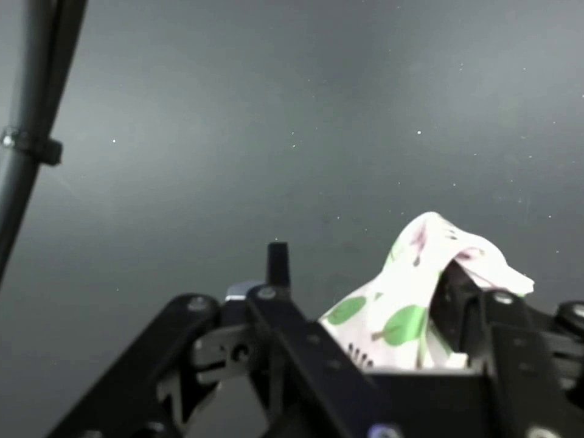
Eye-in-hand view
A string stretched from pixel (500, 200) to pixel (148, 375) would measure 40.2 centimetres.
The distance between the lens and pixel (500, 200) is 42.1 centimetres.
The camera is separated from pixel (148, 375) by 9.0 centimetres.
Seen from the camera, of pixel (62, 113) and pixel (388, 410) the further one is pixel (62, 113).
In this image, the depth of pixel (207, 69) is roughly 47.2 centimetres.
